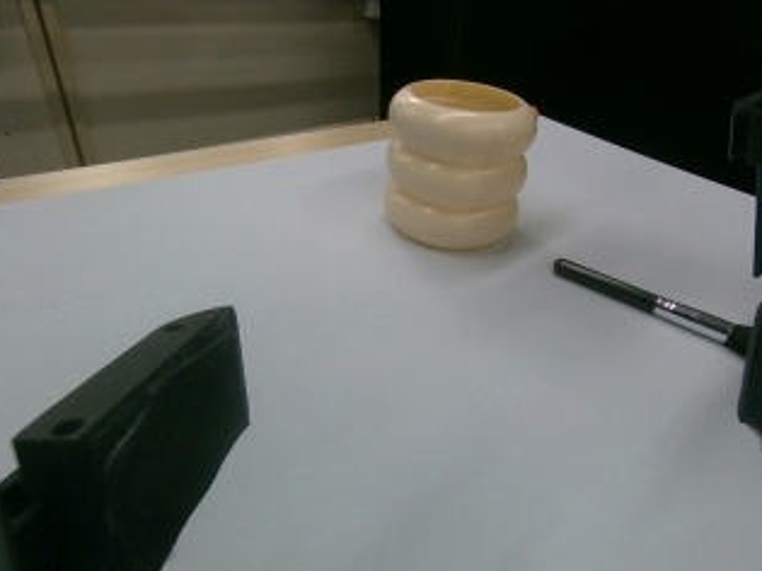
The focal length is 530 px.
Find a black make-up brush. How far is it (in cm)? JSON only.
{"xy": [649, 301], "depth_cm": 34.0}
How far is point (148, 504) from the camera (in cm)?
6.4
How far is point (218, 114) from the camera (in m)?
1.548
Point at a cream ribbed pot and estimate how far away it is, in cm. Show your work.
Position in the image: (460, 165)
Edge pixels: (387, 153), (525, 176)
Apparent size = √((525 − 387)² + (176 − 153)²) = 140 px
Physical size ≈ 9.8 cm
Depth = focal length × physical size ÷ apparent size = 530 × 9.8 ÷ 140 = 37.1 cm
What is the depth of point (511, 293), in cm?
34.3
